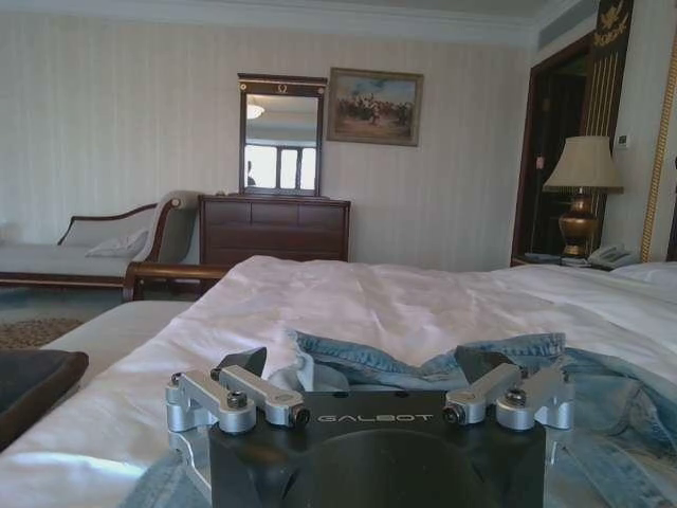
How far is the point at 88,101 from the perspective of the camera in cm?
350.2

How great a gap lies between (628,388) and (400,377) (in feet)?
0.997

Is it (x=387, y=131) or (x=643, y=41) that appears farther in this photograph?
(x=387, y=131)

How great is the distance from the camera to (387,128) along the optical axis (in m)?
3.690

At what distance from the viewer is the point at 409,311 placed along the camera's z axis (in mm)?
1052

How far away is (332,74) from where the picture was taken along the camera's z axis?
359.1cm

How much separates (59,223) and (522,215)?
4.108m

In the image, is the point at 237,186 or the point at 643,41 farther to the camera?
the point at 237,186

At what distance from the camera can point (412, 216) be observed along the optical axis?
3.830 m

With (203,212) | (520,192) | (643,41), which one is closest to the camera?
(643,41)

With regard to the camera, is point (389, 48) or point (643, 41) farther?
point (389, 48)

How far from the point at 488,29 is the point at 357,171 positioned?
1693 millimetres

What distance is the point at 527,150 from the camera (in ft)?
12.101

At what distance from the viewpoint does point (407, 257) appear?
3.885 m

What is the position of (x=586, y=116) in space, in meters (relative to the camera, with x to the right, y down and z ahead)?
(1.701, -0.978, 2.855)

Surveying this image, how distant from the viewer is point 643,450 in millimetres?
500

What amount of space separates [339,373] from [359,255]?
3280 mm

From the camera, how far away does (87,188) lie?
11.817 feet

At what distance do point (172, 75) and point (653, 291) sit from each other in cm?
367.6

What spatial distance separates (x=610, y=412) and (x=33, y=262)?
3.492 meters

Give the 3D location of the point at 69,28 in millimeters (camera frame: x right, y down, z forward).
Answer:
(-2230, -1900, 3413)

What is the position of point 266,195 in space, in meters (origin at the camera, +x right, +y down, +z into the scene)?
(-0.610, -0.524, 3.450)

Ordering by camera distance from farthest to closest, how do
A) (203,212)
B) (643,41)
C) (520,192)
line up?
(520,192) > (203,212) > (643,41)
